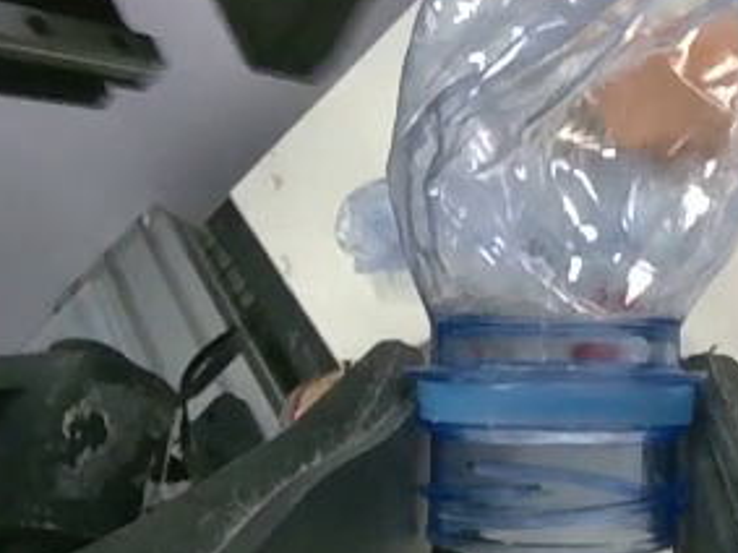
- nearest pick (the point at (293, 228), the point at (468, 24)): point at (468, 24)
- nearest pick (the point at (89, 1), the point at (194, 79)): point at (89, 1)
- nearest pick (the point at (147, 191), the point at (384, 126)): point at (384, 126)
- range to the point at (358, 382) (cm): 12.9
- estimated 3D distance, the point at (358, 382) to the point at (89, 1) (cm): 15.0
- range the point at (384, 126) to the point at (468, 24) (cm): 49.4
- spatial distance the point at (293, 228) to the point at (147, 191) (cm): 13.4
